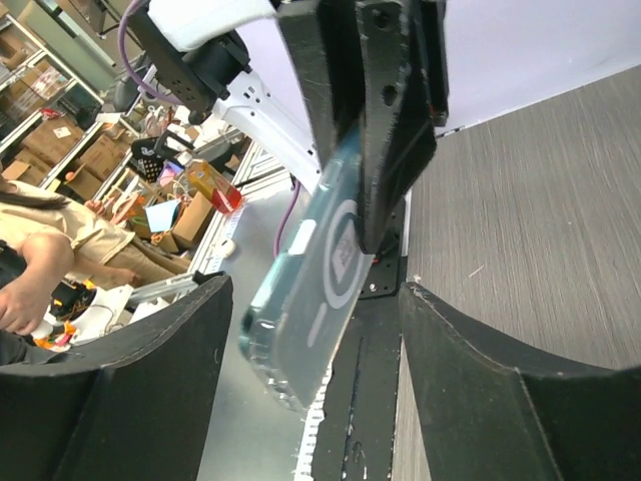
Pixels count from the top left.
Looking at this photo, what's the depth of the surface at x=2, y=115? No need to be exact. The depth is 312 cm.
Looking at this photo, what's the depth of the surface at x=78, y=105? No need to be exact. The depth is 366 cm.
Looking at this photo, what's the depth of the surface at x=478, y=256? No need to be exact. The depth is 53 cm.
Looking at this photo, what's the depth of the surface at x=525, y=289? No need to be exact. The depth is 46 cm.
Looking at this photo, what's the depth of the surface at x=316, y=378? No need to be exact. The depth is 18 cm.
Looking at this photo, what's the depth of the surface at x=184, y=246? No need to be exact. The depth is 279 cm.
